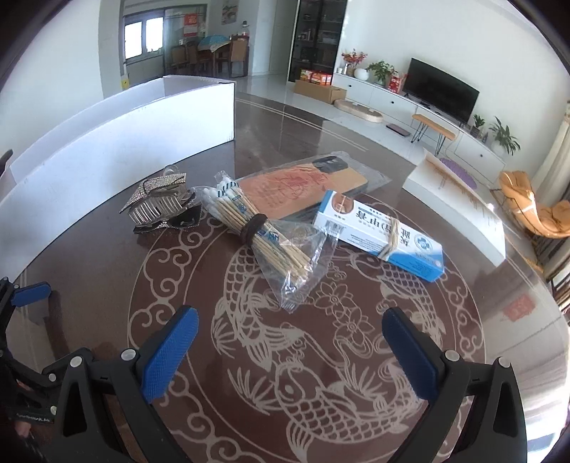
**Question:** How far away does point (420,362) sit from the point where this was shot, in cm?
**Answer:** 6.5 centimetres

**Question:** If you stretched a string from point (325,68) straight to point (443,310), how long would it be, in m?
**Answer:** 3.417 metres

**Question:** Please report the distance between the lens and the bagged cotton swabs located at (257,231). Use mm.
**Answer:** 166 millimetres

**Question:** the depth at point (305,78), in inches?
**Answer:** 93.8 inches

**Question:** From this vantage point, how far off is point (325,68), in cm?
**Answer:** 236.8 centimetres

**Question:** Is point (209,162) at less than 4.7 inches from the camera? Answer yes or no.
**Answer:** no

